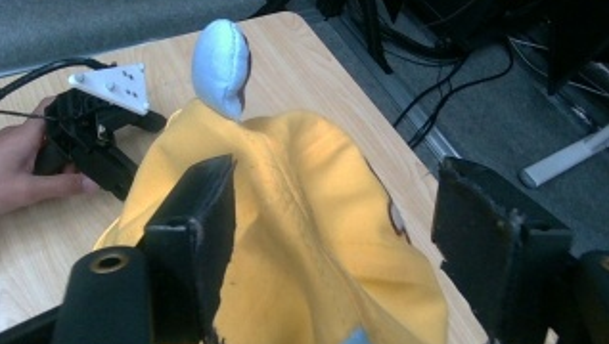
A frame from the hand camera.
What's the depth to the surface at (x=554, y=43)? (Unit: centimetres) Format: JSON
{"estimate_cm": 159.0}
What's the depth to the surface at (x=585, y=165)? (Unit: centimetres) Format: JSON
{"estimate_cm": 152.5}
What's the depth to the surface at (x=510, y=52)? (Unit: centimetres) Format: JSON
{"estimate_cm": 179.6}
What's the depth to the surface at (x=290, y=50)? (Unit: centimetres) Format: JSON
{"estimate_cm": 61.2}
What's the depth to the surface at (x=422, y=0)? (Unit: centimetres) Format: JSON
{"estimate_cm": 147.8}
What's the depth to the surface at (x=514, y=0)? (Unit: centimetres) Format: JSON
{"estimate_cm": 158.7}
